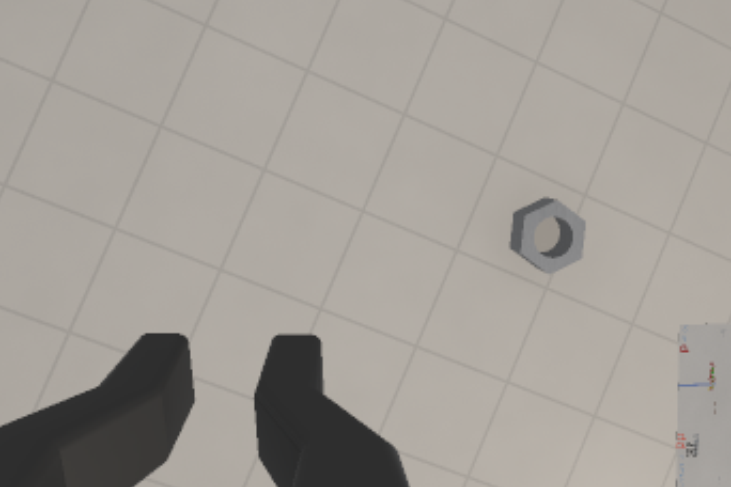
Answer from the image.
lateral correction for the nut:
right
fingers to the nut forward along the approach axis:
23cm
the point at x=7, y=122 left or right of hand:
left
depth at the point at x=7, y=122:
34cm
